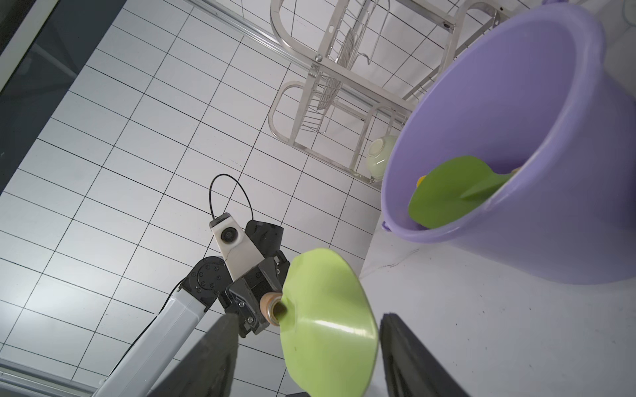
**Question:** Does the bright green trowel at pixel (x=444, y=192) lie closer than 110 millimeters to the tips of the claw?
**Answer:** No.

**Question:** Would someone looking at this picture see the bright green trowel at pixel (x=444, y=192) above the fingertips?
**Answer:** Yes.

